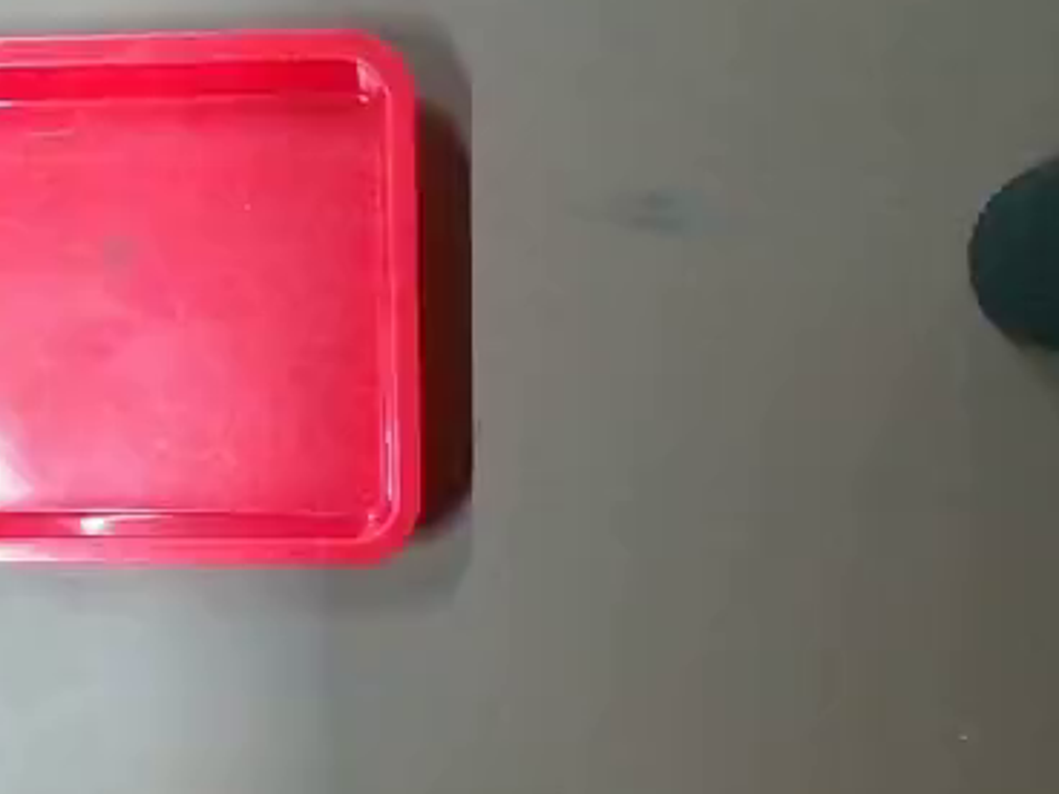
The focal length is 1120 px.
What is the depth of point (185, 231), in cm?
58.2
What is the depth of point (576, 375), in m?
0.582
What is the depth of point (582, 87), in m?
0.561
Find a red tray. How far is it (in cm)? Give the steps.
Position in the image: (99, 274)
Edges: (92, 37), (97, 558)
Size in pixels = √((97 - 92)² + (558 - 37)²) = 521 px
Physical size ≈ 26.0 cm
Distance = focal length · physical size / size in pixels = 1120 · 26.0 / 521 = 55.9 cm
